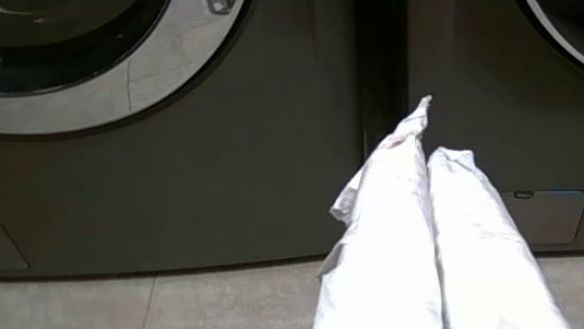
Identify whichever of point (513, 189) and point (117, 74) lies farther from the camera.
A) point (513, 189)
B) point (117, 74)
A) point (513, 189)
Estimate the distance between the camera and point (102, 128).
A) 811 mm
B) 456 mm
A) 811 mm
Find the distance between point (174, 242) and the camera.
A) 2347 mm
B) 976 mm
C) 1513 mm
B) 976 mm
What's the camera's distance to point (272, 124)?
A) 523 mm
B) 825 mm
B) 825 mm
What's the range from the camera to point (20, 139)?
A) 827 mm
B) 1547 mm
A) 827 mm
Give me the depth of point (99, 46).
A) 3373 mm
B) 743 mm
C) 1583 mm
D) 349 mm
B) 743 mm
Estimate, in the real 3D scene, the distance from point (174, 242) to point (117, 74).
A) 574 mm
B) 297 mm
B) 297 mm
How much distance lies between point (272, 124) and point (513, 189), point to point?
A) 315 mm
B) 545 mm
A) 315 mm
